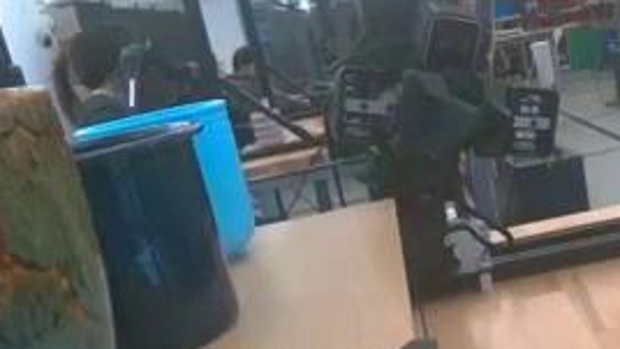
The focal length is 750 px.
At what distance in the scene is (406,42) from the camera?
0.613 m

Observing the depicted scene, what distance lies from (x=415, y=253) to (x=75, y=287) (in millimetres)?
549

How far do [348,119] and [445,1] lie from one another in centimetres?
13.4

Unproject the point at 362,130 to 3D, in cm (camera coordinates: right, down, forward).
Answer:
(4.1, -3.3, 58.1)

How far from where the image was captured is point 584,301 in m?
0.632

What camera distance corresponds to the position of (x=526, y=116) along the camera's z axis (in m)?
0.596

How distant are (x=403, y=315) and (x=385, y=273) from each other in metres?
0.065

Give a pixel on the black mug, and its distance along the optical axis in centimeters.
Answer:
(158, 243), 31.2 centimeters

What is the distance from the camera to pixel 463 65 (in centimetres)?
59.7

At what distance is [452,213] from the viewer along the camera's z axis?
0.741 metres

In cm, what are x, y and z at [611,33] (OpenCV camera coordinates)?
(202.8, -96.6, 492.8)

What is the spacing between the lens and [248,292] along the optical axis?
0.387 metres

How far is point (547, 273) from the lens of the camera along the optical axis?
728 mm

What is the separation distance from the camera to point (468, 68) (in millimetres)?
595

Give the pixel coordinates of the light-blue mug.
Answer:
(202, 139)
